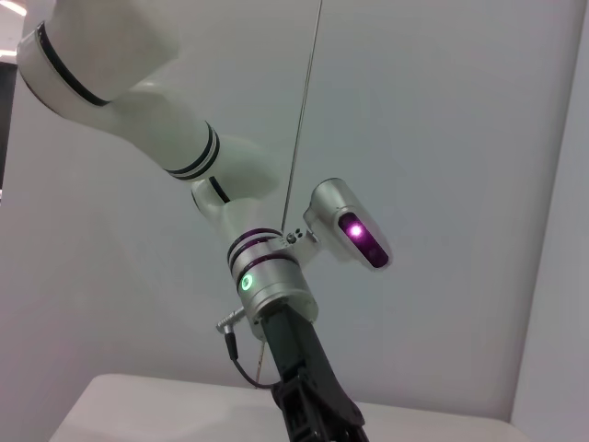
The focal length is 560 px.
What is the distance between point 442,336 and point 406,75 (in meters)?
0.360

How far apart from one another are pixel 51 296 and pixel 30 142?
19.3cm

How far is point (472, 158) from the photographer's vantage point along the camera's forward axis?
2.509 ft

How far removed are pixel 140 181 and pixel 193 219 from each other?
0.266ft

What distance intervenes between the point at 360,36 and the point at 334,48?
37 mm

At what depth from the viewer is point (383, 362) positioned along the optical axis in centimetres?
76.8

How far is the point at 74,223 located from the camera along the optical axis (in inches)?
27.65

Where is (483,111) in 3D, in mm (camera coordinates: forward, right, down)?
(761, 248, -150)

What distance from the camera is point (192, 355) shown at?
735mm

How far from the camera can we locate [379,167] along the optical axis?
2.436 ft

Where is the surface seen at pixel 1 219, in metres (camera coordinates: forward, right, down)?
(0.693, -0.369, -0.003)

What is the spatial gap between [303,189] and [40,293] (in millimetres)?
357

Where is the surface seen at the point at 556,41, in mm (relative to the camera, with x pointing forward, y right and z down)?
(772, 350, -247)

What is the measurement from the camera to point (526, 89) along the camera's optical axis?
76.9 centimetres

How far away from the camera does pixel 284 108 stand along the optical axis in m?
0.717

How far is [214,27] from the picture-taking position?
0.698 m

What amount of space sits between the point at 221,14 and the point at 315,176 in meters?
0.233

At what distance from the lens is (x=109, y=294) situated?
71.7 centimetres
